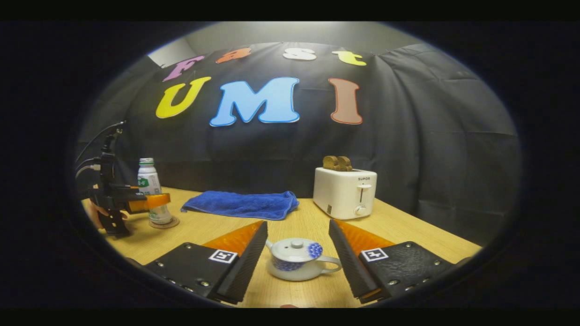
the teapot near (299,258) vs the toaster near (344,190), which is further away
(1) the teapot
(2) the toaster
2
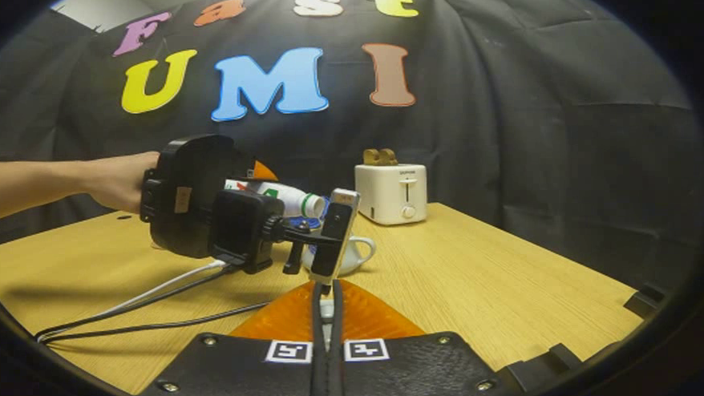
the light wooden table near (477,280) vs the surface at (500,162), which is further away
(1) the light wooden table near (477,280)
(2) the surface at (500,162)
2
